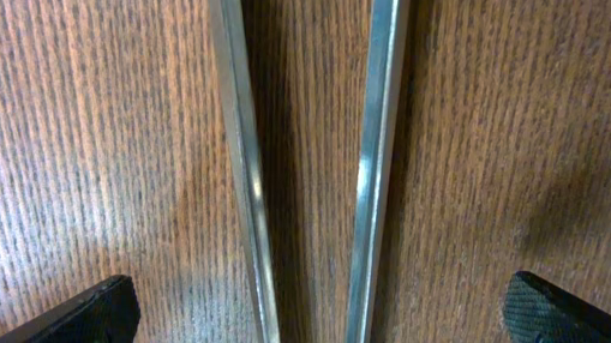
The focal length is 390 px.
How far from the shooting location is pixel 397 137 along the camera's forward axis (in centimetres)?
9.2

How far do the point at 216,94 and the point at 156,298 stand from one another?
0.211ft

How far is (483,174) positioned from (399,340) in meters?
0.057

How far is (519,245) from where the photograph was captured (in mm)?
101

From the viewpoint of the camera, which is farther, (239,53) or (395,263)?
(395,263)

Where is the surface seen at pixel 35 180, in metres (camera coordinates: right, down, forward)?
(-0.070, 0.002, 0.104)

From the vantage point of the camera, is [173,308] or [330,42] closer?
[330,42]

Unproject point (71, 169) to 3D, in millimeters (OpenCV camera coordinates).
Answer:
(-59, -1, 102)

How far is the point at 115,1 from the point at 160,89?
0.067ft

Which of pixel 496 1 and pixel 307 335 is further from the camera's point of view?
pixel 307 335

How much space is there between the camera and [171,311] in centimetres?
11.8

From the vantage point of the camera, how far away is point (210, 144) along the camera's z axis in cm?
9.6

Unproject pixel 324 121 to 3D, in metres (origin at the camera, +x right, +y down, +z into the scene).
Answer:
(0.005, -0.012, 0.092)

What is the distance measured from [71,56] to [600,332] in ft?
0.390

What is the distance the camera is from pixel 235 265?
110 millimetres

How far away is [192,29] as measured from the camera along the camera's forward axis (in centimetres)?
8.6

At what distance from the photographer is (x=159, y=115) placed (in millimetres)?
94

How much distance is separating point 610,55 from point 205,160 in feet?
0.316

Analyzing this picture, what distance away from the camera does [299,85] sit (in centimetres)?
8.9

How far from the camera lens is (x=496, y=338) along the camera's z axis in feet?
0.374

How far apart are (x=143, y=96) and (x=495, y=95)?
0.082 meters
